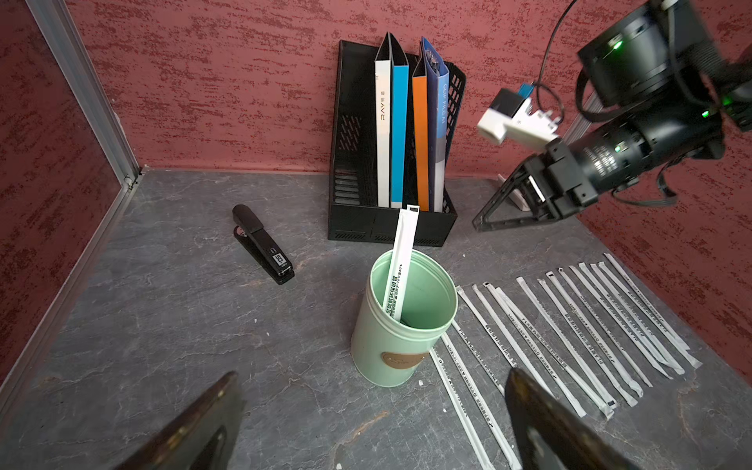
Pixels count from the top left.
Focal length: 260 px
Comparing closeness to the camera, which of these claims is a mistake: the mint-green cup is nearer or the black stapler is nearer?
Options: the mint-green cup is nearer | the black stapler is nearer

the black stapler is nearer

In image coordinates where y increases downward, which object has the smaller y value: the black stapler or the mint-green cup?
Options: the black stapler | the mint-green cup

the black stapler

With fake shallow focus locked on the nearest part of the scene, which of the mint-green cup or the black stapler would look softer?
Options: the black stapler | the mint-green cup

the black stapler

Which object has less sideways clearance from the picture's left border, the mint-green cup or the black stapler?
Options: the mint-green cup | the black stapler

the black stapler

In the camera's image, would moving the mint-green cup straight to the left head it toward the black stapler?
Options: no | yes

yes

